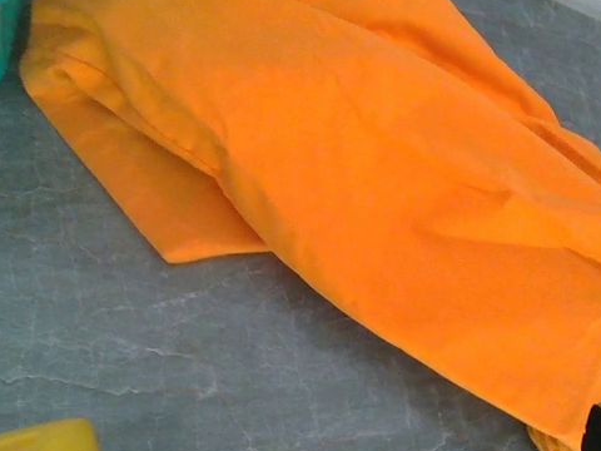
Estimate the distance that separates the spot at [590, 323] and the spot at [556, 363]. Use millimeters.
around 31 mm
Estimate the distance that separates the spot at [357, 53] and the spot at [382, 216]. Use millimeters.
around 96 mm
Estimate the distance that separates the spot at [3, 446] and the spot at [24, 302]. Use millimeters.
around 194 mm
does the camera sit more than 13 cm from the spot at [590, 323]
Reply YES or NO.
YES
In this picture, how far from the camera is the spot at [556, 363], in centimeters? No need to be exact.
around 25 cm
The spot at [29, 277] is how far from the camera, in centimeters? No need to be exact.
around 26 cm
